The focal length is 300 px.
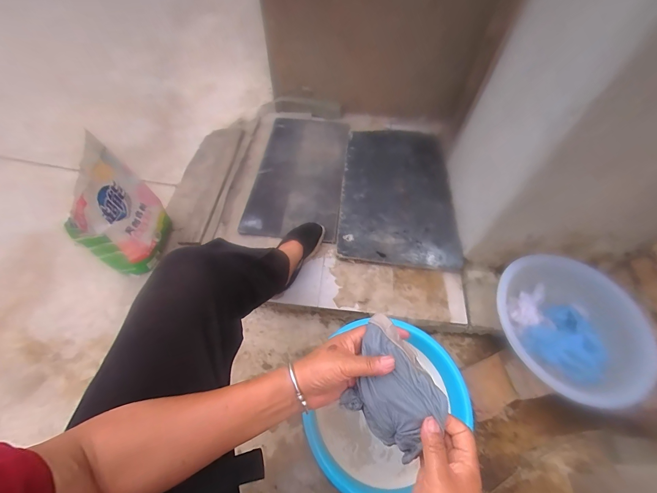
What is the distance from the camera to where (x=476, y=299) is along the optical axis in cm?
76.8

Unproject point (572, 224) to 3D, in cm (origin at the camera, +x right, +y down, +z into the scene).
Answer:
(53.3, -4.9, 65.4)

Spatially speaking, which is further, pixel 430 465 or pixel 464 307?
pixel 464 307

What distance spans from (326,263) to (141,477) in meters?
0.583

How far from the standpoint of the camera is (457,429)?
327 mm

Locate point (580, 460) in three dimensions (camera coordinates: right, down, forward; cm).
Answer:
(56.1, 47.7, 66.8)

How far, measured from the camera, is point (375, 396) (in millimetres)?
353

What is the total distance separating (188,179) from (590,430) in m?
1.300

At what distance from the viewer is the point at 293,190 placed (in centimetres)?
92.9

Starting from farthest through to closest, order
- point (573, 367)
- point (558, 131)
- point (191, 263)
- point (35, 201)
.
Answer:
point (35, 201)
point (573, 367)
point (558, 131)
point (191, 263)

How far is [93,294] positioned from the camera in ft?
2.596

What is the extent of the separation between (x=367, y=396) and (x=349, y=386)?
29 mm

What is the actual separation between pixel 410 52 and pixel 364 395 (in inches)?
48.57

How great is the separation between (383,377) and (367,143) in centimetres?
86.3

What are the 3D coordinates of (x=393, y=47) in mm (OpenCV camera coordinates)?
(241, -740, 1114)

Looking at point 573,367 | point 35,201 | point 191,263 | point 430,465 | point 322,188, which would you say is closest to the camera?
point 430,465

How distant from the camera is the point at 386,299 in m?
0.754

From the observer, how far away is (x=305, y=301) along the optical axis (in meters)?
0.753

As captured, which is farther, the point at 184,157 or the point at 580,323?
the point at 184,157

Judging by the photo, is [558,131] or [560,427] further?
[560,427]

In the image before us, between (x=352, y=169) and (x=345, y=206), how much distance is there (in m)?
0.165

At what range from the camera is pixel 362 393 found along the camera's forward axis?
0.362m

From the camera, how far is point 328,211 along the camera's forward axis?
0.885 m
